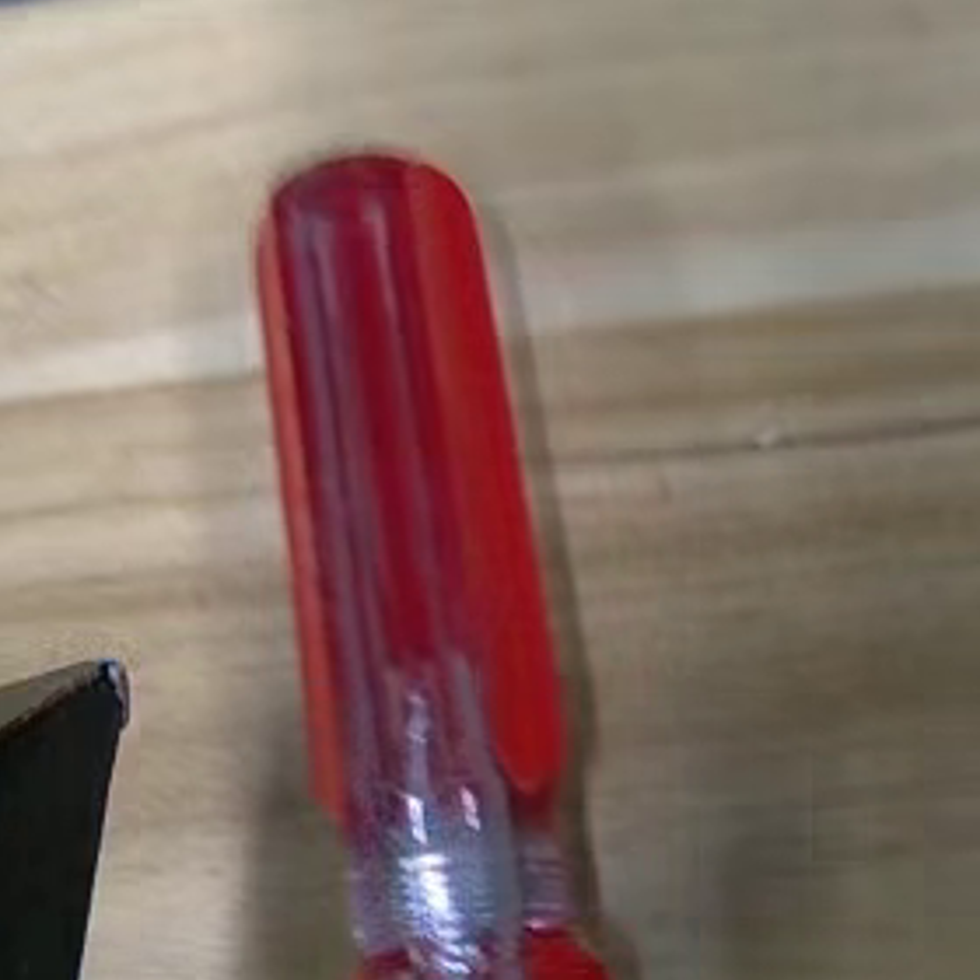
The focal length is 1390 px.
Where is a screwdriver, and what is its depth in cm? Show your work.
Location: (425, 652)
Edge pixels: (338, 823), (557, 795)
Apparent size = √((557 - 338)² + (823 - 795)²) = 221 px
Physical size ≈ 1.9 cm
Depth = focal length × physical size / apparent size = 1390 × 1.9 / 221 = 12.0 cm
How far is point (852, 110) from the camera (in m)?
0.15
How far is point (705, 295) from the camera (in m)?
0.14
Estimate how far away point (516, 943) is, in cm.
11.5
